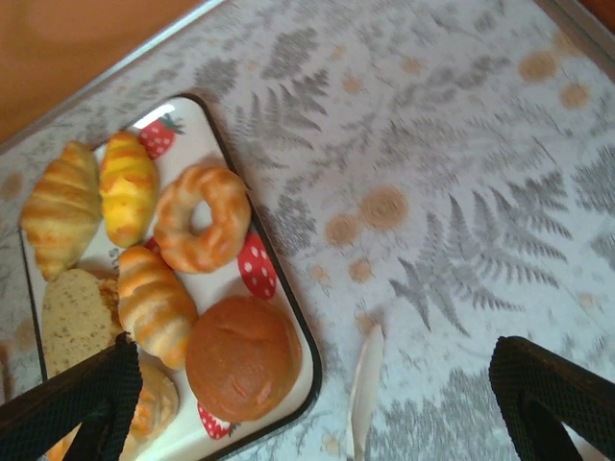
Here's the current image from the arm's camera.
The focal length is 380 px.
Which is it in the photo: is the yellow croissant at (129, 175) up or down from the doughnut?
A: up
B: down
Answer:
A
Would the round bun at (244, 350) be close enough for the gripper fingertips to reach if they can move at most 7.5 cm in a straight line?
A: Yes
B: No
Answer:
B
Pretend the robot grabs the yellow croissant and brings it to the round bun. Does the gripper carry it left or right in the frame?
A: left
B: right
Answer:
B
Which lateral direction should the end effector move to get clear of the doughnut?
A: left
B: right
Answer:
B
